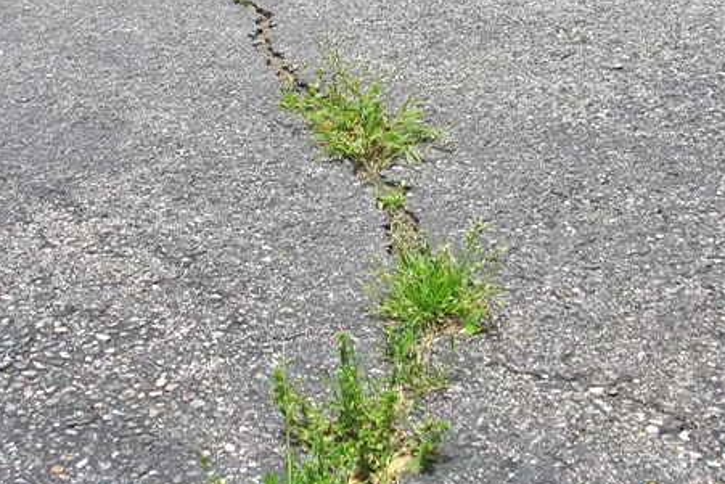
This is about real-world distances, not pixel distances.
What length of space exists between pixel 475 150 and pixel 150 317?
1.11 m

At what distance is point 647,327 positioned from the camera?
229cm

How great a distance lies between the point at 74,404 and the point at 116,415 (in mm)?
100

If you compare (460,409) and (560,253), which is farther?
(560,253)

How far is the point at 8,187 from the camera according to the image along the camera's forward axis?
2987mm

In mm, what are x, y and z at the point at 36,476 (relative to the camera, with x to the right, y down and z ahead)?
(-604, 434, 1959)

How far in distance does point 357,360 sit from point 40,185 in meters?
1.26

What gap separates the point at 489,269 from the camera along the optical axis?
2.50m

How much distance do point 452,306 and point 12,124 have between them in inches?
68.7

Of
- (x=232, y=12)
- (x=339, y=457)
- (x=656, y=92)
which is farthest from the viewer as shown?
(x=232, y=12)

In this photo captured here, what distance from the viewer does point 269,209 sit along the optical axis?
280 centimetres

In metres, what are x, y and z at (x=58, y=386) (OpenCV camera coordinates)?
(-0.63, 0.30, 2.19)

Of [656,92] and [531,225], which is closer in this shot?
[531,225]

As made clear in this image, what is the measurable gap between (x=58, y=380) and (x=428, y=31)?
2143 millimetres

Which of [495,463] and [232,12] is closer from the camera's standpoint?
[495,463]

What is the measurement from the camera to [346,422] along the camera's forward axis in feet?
6.61

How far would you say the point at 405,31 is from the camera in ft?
12.7

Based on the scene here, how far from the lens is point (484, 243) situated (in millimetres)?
2590

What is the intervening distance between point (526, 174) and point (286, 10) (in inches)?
62.3

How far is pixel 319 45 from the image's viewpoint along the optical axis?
12.4 ft

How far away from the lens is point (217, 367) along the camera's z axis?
7.33 feet

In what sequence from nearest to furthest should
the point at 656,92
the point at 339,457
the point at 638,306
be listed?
the point at 339,457
the point at 638,306
the point at 656,92

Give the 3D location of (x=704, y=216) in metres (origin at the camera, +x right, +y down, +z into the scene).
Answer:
(0.85, -0.06, 2.67)
